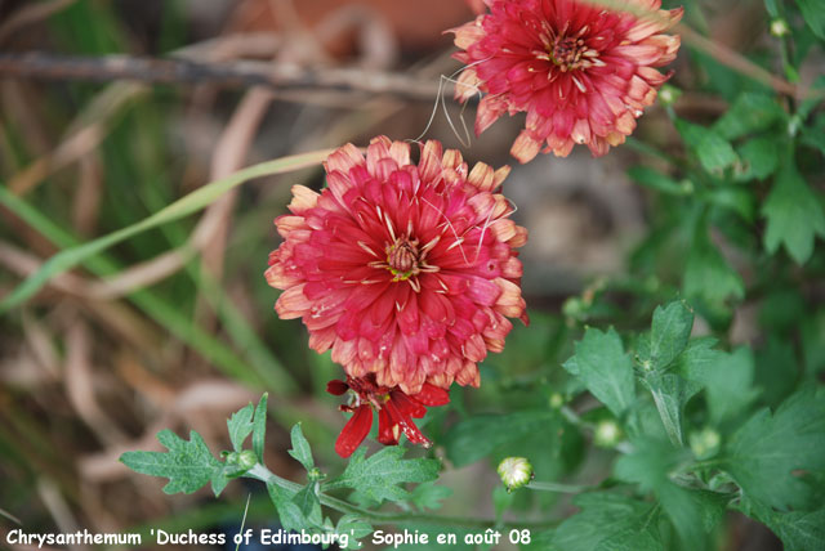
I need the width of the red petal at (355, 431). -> My estimate is 0.5 centimeters.
